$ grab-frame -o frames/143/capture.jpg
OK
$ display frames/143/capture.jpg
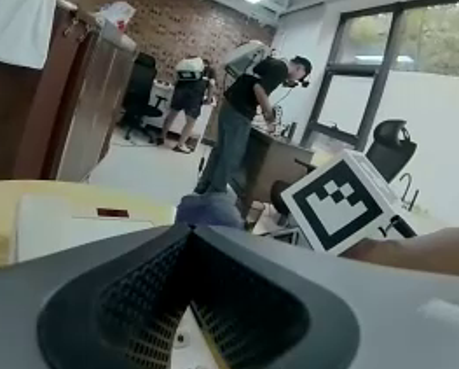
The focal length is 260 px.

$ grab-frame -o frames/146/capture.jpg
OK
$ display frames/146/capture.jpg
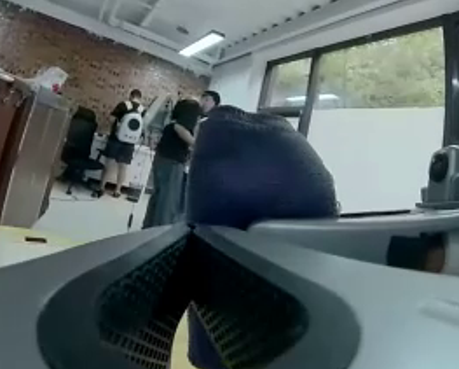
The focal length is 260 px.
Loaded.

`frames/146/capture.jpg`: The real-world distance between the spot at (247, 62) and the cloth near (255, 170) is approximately 4.3 m.
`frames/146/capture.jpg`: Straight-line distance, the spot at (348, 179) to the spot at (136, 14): 3.7 m.
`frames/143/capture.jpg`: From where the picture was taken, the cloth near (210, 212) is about 0.3 m away.
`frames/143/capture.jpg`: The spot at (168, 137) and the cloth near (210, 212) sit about 3.2 m from each other.
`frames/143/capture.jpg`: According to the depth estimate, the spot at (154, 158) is 2.8 m from the camera.
